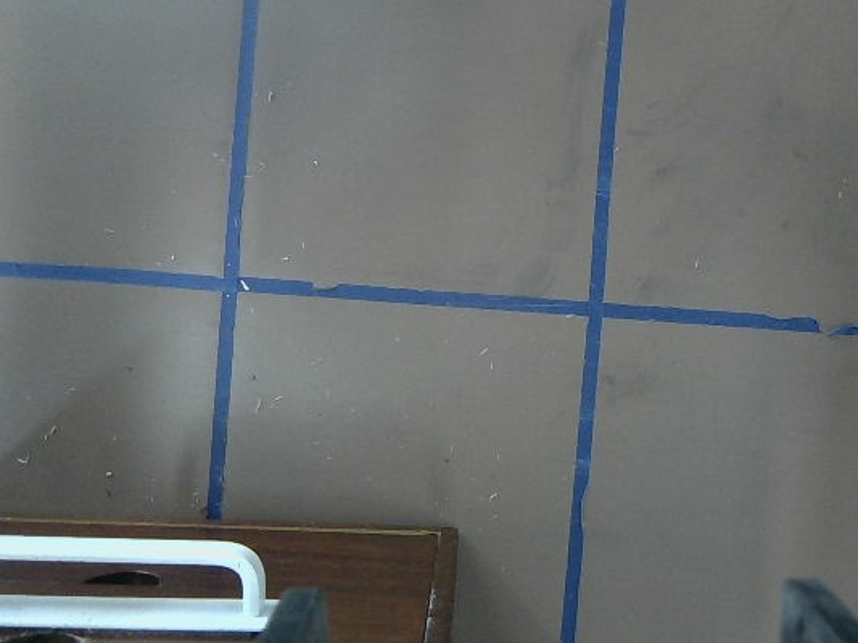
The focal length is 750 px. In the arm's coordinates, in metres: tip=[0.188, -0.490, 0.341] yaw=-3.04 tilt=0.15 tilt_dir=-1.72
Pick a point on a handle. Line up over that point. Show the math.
Handle: at (12, 611)
Where the gripper would land: (497, 438)
Offset right in the picture ≈ -0.247 m
Offset up in the picture ≈ -0.066 m
Picture right, in the arm's axes = (cos(yaw), sin(yaw)) = (cos(-3.04), sin(-3.04)) = (-0.995, -0.101)
Picture up, in the arm's axes = (-sin(yaw), cos(yaw)) = (0.101, -0.995)
Move = offset right × picture right + offset up × picture up = -0.247 × (-0.995, -0.101) + (-0.066) × (0.101, -0.995) = (0.239, 0.091) m
Target = tip + move = (0.188, -0.490) + (0.239, 0.091) = (0.427, -0.399) m
Distance to move = √(0.239² + 0.091²) = 0.256 m
Lined up to begin with (within 0.02 m)? 0.256 ≥ 0.02, so no
